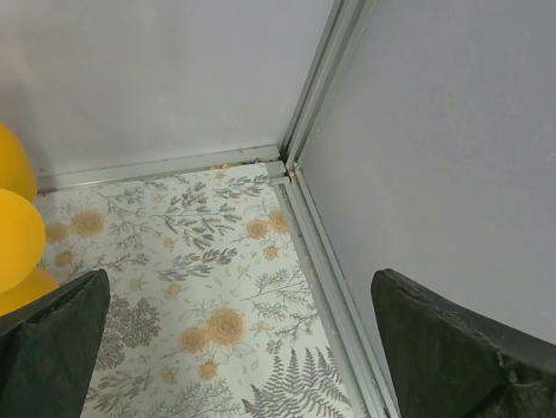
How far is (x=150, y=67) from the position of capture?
51.8cm

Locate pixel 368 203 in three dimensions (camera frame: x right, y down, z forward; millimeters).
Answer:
(110, -6, 576)

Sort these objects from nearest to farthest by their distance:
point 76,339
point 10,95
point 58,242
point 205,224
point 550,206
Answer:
point 76,339
point 550,206
point 10,95
point 58,242
point 205,224

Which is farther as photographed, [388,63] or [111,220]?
[111,220]

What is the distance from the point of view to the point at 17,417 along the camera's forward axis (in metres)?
0.085

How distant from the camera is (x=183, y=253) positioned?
1.929ft

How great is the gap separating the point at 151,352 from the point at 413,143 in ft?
1.200

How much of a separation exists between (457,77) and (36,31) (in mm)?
391

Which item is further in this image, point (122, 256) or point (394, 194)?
point (122, 256)

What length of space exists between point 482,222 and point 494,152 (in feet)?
0.203

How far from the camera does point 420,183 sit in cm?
48.0

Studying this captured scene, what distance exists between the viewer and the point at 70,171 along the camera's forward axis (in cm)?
61.3

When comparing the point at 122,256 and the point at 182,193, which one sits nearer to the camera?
the point at 122,256

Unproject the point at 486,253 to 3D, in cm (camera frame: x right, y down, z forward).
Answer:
(18.0, 3.9, 41.1)

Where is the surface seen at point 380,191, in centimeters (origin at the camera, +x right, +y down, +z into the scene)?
(11.8, -2.0, 54.8)

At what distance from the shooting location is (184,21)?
1.577ft

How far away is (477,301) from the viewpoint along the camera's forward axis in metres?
0.430

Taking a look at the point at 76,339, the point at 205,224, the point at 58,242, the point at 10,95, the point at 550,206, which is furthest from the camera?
the point at 205,224

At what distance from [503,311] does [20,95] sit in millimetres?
524

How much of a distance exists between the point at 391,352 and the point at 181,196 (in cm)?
52.7

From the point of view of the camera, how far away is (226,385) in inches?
20.33

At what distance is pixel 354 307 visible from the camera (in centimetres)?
61.8

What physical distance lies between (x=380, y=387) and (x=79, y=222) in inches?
16.83
